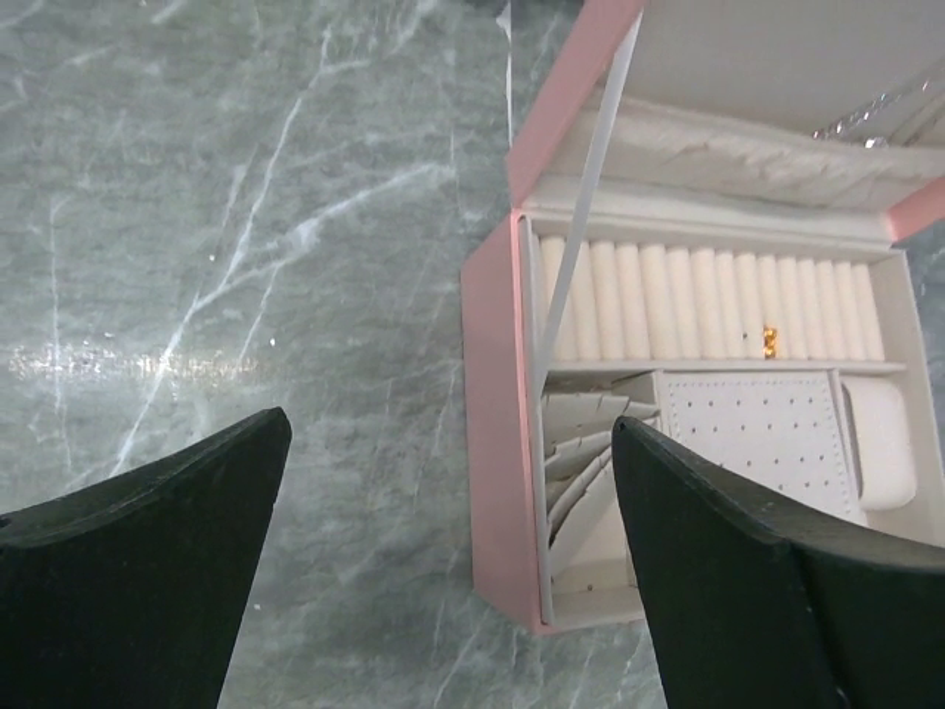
Query: What is the lateral distance, with direction, from the gripper tips to the box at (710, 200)?
A. right: 12.2 centimeters
B. left: 12.2 centimeters
Result: A
Query: Left or right of the claw is the lid?
A. right
B. left
Result: A
Query: find the forward offset of the box from the fingertips along the tool axis
A. 15.9 centimeters
B. 10.0 centimeters
Result: A
Query: Along the line the hand is pointing, how far ahead of the fingertips does the lid lie?
A. 19.1 centimeters
B. 13.4 centimeters
Result: B
